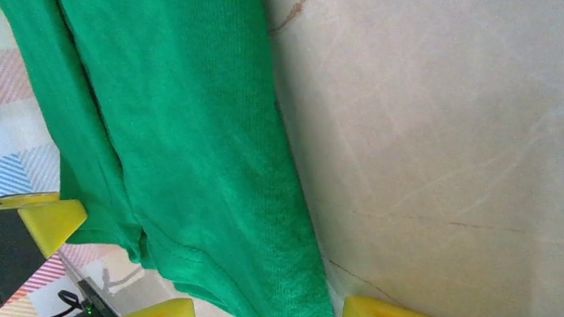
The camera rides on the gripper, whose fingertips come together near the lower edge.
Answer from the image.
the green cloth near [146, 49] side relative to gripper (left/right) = left
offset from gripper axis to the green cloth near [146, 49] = left by 4cm, up by 6cm
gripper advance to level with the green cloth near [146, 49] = 5cm
